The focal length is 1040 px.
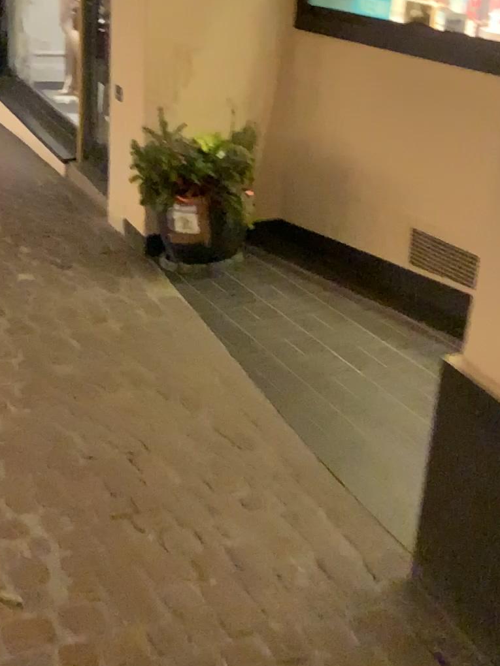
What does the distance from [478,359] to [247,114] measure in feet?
9.77

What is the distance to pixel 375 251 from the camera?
4451mm

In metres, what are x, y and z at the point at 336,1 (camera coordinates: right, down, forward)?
(0.37, -1.43, 4.47)

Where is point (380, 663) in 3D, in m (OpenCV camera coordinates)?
(0.26, 0.65, 2.10)

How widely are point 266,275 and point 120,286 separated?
2.12 ft

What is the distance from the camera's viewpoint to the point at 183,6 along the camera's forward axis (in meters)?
4.49

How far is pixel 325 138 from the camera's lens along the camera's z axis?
184 inches

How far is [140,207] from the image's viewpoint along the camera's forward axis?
4631mm

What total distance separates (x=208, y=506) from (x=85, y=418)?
650mm

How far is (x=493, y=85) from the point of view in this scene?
3.71m

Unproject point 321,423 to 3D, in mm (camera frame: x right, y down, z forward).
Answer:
(213, 270, 3144)

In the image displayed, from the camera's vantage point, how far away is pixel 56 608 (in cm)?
223

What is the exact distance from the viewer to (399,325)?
3.96 metres

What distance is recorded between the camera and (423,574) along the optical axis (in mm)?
2322

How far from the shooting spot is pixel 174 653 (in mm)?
2106
